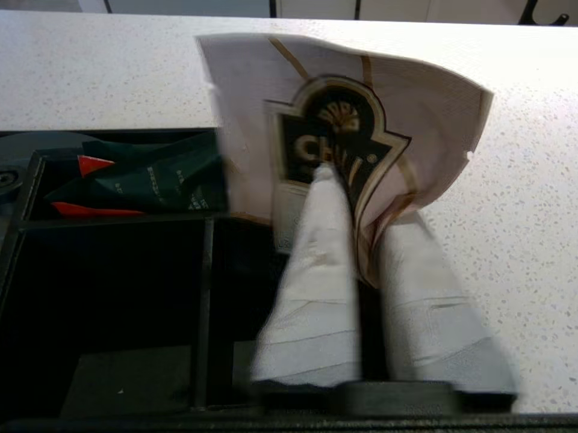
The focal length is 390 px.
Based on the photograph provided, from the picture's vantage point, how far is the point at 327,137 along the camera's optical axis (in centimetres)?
10.9

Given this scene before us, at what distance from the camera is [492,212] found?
11.45 inches

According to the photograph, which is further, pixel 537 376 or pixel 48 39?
pixel 48 39

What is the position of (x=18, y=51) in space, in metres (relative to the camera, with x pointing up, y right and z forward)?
(0.175, -0.284, 0.439)

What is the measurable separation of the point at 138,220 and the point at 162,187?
0.018 metres

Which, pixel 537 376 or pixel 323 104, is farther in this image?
pixel 537 376

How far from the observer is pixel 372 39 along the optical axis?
0.477 meters

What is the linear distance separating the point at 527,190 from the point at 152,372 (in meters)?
0.305

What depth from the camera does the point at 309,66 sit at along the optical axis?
0.103 metres

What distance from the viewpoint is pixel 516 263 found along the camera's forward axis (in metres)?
0.259

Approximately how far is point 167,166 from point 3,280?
0.075m

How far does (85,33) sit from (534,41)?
0.552m

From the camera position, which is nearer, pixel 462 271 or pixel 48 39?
pixel 462 271

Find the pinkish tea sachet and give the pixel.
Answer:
(428, 114)

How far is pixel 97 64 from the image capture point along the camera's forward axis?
425 mm

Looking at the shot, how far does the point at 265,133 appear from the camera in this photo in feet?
0.383

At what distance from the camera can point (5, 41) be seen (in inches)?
17.89

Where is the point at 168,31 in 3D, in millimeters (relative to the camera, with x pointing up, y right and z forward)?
(221, -144, 481)

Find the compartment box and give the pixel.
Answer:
(20,241)
